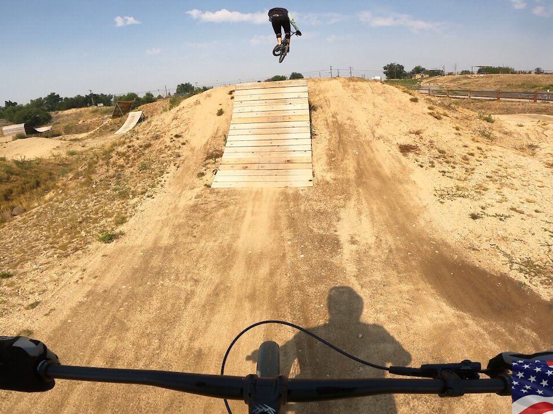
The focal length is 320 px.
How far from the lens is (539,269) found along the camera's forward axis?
30.2ft

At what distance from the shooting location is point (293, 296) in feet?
27.1

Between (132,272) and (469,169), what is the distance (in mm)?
14235

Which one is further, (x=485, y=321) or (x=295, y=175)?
(x=295, y=175)

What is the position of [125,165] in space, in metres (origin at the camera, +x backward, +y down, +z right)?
(-16.36, -2.20, -8.04)

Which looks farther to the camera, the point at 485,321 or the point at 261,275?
the point at 261,275

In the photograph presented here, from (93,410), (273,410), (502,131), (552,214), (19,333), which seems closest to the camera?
(273,410)

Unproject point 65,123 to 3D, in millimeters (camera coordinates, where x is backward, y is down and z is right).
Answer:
(-56833, -15754, -39686)

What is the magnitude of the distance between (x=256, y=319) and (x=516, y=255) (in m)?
7.81

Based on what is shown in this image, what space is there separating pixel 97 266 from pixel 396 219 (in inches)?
401

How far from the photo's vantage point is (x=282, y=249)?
401 inches

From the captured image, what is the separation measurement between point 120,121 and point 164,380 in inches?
1681

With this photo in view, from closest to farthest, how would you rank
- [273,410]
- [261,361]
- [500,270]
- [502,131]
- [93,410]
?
[273,410], [261,361], [93,410], [500,270], [502,131]

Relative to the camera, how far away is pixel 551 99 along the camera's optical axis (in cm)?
3494

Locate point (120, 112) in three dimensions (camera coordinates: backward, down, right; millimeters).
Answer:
(-40955, -12567, -20829)

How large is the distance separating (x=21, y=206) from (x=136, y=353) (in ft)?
39.4

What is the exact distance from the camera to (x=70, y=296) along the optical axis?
8470 millimetres

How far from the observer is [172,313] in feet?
25.8

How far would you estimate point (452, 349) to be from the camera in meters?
6.84

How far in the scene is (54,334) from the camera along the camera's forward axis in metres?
7.26

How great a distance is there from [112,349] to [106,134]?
114ft

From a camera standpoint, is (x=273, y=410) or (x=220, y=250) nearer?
(x=273, y=410)

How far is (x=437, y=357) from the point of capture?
662cm
